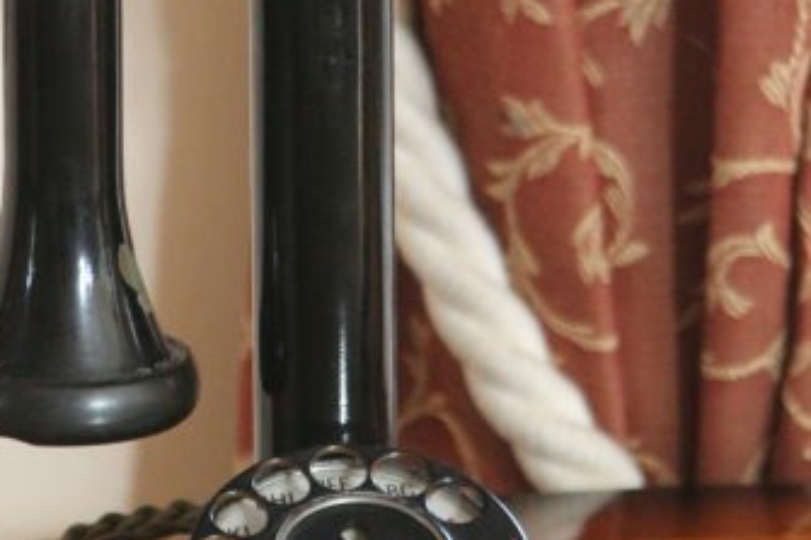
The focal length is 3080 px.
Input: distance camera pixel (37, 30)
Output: 77.0 centimetres
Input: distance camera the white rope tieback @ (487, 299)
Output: 96.3 centimetres
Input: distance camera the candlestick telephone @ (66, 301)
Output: 77.8 centimetres
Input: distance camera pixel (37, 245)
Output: 78.1 centimetres
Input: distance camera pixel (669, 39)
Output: 97.6 centimetres
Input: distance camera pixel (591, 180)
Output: 96.3 centimetres
